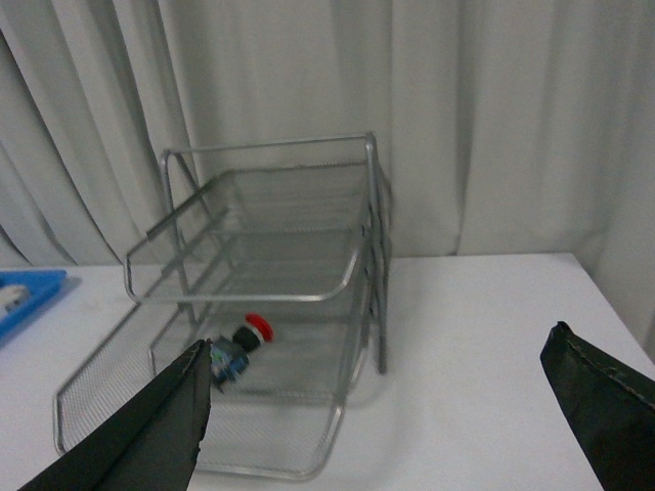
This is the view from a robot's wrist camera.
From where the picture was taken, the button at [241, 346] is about 15 in away.
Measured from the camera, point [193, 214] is 23 in away.
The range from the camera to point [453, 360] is 20 in.
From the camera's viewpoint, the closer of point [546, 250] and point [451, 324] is point [451, 324].
